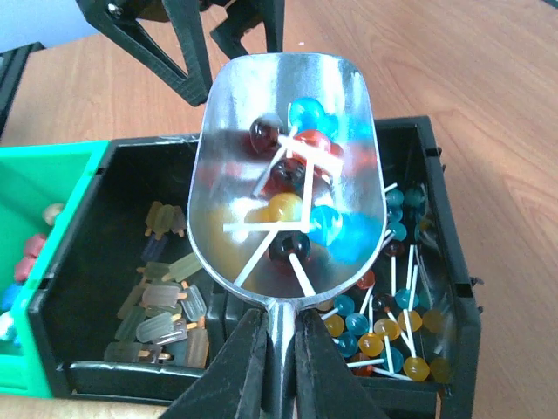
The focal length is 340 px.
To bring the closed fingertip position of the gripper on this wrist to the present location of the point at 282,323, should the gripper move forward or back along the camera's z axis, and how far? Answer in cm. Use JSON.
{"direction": "back", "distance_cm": 1.7}

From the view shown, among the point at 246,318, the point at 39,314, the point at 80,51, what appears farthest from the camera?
the point at 80,51

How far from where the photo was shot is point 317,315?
0.285 ft

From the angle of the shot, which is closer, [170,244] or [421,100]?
[170,244]

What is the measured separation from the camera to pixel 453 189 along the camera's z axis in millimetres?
283

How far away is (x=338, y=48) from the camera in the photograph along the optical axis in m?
0.430

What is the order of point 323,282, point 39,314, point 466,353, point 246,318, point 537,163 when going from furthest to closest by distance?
point 537,163 > point 39,314 > point 466,353 > point 323,282 > point 246,318

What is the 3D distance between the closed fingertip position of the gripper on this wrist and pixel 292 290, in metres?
0.016

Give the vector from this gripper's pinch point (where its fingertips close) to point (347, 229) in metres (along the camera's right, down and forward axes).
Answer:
(0.022, -0.027, 0.022)

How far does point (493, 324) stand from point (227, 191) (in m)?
0.202

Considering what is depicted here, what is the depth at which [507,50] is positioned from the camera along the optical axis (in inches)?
14.68

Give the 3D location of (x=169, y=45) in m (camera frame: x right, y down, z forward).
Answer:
(-0.162, -0.241, 0.501)

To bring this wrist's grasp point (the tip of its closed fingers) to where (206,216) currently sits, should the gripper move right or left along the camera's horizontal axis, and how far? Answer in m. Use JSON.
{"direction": "left", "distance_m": 0.024}

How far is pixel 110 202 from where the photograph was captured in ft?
0.837

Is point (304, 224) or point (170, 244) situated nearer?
point (304, 224)

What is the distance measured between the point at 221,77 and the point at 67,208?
17.7 centimetres

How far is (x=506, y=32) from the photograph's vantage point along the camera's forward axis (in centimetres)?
39.1

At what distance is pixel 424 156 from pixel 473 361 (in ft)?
0.388

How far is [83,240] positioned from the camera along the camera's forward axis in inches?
9.04

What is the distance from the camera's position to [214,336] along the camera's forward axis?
17.7cm

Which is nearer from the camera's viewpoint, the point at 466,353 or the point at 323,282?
the point at 323,282

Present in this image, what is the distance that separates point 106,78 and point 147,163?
289 millimetres

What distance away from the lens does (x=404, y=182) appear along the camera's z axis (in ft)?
0.863

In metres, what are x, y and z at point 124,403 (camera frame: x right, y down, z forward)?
(-0.106, 0.133, 0.231)

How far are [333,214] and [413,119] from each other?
14.4cm

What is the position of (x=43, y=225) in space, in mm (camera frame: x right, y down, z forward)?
(-228, 16, 326)

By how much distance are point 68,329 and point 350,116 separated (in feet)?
0.697
